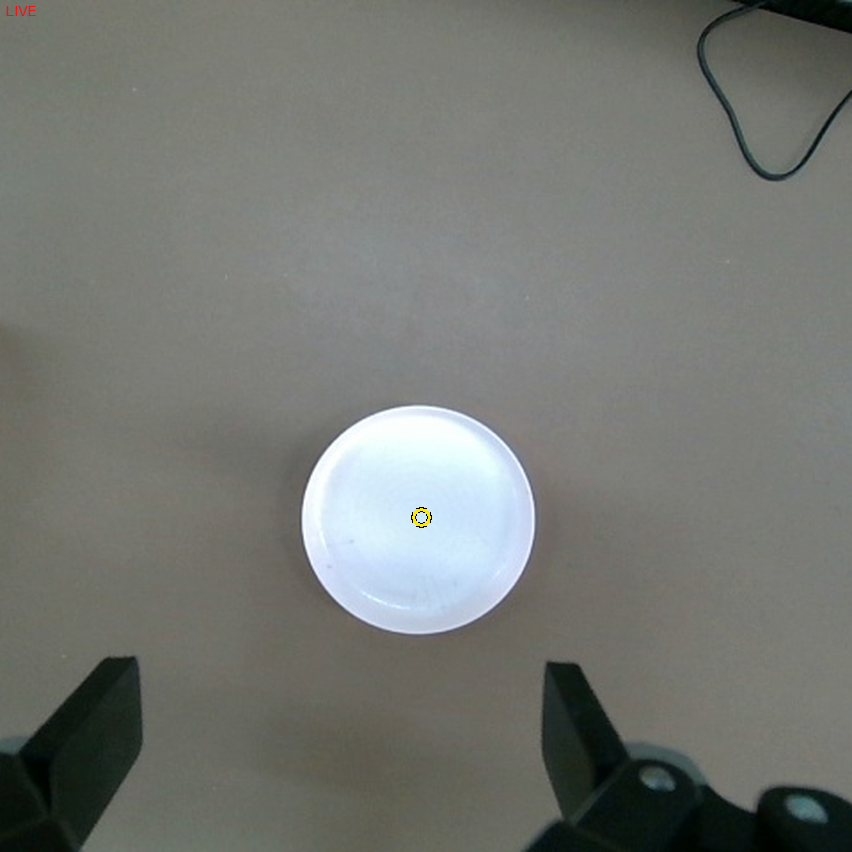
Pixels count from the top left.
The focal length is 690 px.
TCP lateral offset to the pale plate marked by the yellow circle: 0.038 m to the right.
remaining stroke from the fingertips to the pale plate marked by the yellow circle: 0.393 m.
